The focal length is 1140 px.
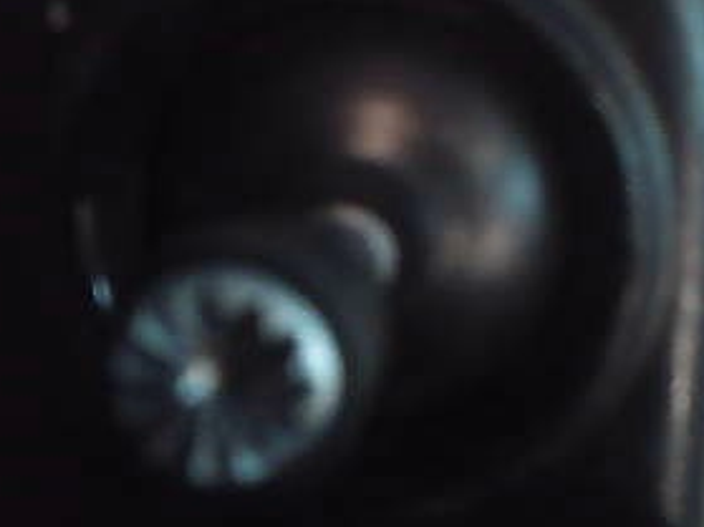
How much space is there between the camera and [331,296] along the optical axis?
53 millimetres

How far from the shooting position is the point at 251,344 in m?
0.054

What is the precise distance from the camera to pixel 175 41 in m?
0.057

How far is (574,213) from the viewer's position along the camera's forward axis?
0.055 meters

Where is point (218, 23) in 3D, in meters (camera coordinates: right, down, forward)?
(-0.006, -0.012, 0.057)

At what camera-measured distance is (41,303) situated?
0.065 meters

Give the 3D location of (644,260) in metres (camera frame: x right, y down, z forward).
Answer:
(0.014, 0.000, 0.054)

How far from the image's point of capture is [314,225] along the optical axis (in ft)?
0.179

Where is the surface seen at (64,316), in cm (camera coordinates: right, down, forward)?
(-1.5, 0.3, 6.4)

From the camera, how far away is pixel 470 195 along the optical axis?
55mm

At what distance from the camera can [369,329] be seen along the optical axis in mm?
54

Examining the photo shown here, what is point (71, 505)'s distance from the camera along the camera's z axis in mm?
68

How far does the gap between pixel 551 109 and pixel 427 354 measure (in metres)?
0.014
